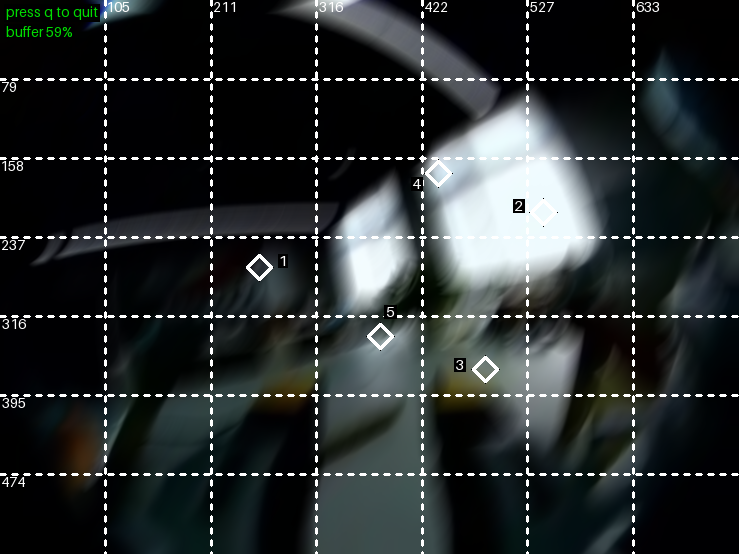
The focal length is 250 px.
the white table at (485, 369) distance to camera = 55cm
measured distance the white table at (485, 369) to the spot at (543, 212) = 207cm
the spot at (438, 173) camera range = 278cm
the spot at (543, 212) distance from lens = 188cm
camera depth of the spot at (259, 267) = 475cm
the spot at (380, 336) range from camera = 145cm
